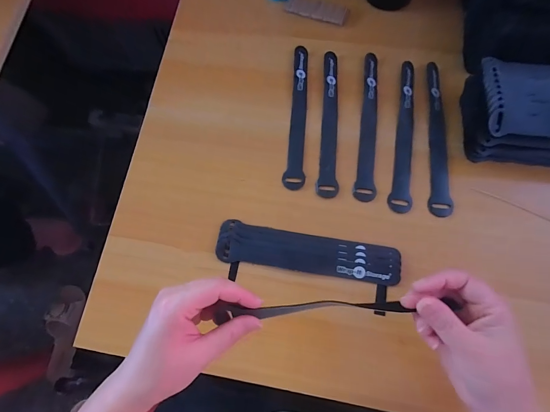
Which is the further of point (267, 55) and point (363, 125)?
point (267, 55)

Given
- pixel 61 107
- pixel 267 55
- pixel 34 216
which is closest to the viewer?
pixel 267 55

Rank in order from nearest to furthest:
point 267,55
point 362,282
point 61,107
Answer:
1. point 362,282
2. point 267,55
3. point 61,107

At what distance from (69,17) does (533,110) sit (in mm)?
1111

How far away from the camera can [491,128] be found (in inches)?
12.41

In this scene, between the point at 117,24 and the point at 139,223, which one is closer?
the point at 139,223

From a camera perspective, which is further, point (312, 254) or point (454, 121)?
point (454, 121)

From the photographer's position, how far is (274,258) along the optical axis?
0.343 m

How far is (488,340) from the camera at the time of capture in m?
0.224

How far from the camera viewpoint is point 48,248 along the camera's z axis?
29.36 inches

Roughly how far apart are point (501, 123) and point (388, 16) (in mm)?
250

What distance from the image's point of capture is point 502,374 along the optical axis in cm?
21.9

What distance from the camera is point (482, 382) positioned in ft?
0.725

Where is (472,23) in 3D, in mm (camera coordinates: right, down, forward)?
(265, -246, 409)

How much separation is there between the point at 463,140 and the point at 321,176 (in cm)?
18.1

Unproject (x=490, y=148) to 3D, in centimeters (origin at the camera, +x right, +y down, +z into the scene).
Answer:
(24.2, -6.4, 34.2)

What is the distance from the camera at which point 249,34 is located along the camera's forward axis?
440 mm

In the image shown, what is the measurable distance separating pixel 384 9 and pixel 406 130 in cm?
21.7

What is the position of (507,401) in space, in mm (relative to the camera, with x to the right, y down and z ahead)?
(165, 138, 216)

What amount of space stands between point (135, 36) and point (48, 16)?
24.0 cm

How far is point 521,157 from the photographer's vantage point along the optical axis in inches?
13.94

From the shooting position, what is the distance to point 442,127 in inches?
14.96

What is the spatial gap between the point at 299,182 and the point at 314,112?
10.0cm
